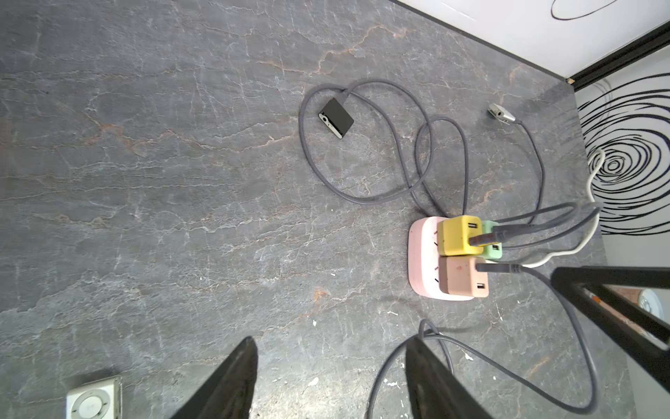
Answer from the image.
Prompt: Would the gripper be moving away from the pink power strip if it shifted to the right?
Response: no

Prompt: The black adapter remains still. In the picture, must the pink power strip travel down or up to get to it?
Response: up

